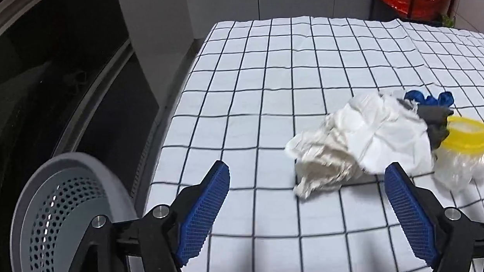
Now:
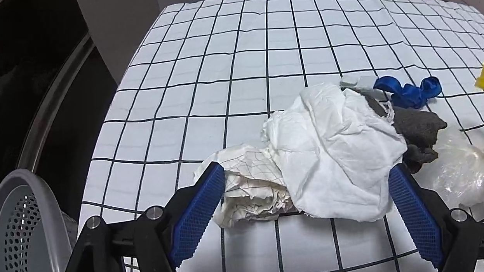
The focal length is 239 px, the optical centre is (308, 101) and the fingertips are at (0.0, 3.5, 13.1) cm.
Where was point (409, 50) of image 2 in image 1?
[428, 71]
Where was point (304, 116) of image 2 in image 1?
[357, 112]
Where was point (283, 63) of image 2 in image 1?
[333, 78]
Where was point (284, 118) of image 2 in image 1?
[344, 112]
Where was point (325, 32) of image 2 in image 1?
[362, 55]
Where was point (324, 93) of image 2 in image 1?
[368, 98]
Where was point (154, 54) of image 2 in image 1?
[216, 63]
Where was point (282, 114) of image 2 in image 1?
[342, 110]
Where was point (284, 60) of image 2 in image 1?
[333, 76]
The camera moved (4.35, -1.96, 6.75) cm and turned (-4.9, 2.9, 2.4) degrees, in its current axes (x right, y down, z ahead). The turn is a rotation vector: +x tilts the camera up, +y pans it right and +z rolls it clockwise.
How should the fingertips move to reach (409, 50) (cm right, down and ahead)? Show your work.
In image 1: (428, 71)
Lens distortion: too large to triangulate
Depth ≈ 28.8 cm
Right of the camera ≈ 13.2 cm
Down from the camera ≈ -6.7 cm
From the fingertips = (right, down, depth) − fingertips = (13.2, -6.7, 28.8) − (0.0, 3.5, 13.1) = (13.2, -10.2, 15.7) cm
Between the fingers? no
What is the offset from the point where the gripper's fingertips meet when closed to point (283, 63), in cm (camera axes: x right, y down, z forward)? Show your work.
In image 1: (333, 78)
Lens distortion: small
Without the rotation = (333, 78) rotated by (4.9, -2.9, -2.4) degrees = (320, 56)
Shift in x = 320 − 283 = 37 px
Pixels from centre = 320 − 308 = 12 px
Depth = (focal length × move right − pixels from centre × move ahead) ÷ shift = (239 × 4.35 − 12 × 6.75) ÷ 37 = (1039.65 − 81) ÷ 37 = 958.65 ÷ 37 = 25.9 cm
Right of the camera = (x − centre x) × depth ÷ focal length = (283 − 308) × 25.9 ÷ 239 = -2.7 cm
Down from the camera = (y − centre y) × depth ÷ focal length = (63 − 101) × 25.9 ÷ 239 = -4.1 cm
From the fingertips = (right, down, depth) − fingertips = (-2.7, -4.1, 25.9) − (0.0, 3.5, 13.1) = (-2.7, -7.6, 12.8) cm
Between the fingers? no
